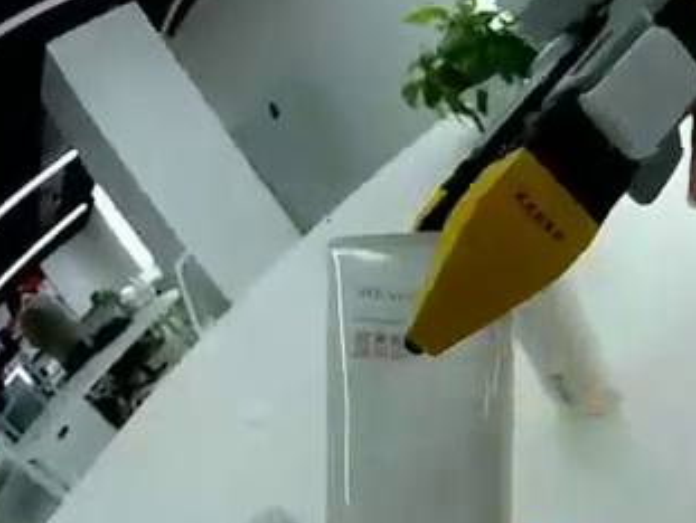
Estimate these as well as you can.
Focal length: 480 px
1. Work out how far the spot at (339,119) is from the camera's viewpoint.
roughly 3.18 m
2. Which one is closer to the lens, the spot at (578,21) or the spot at (14,260), in this image?
the spot at (578,21)
3. Camera distance of the spot at (48,314)?
roughly 3.39 m
4. Guess how far the spot at (276,146) is from the lens.
roughly 3.65 m
5. Work out which of the spot at (654,322) and the spot at (236,338) is closer to the camera.
the spot at (654,322)
